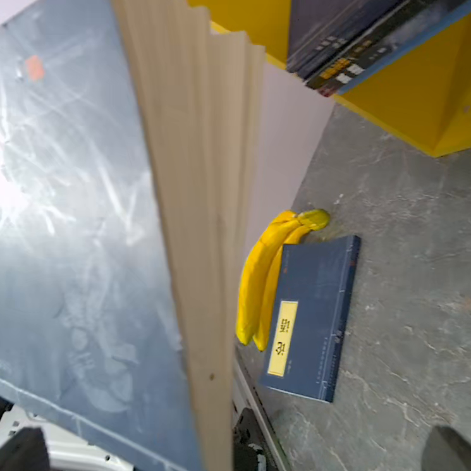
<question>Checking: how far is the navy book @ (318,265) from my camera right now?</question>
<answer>About 56.4 cm.</answer>
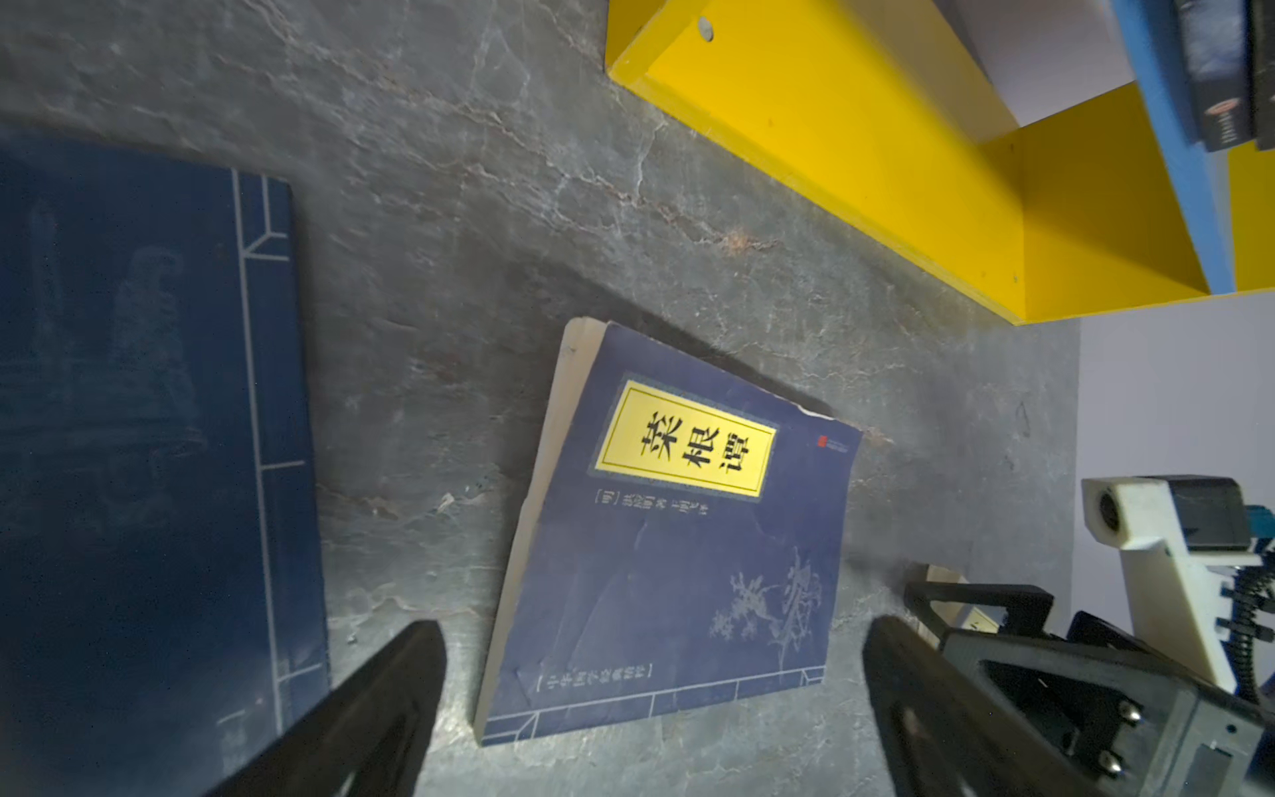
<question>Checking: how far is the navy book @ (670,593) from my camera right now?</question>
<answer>About 18.1 cm.</answer>
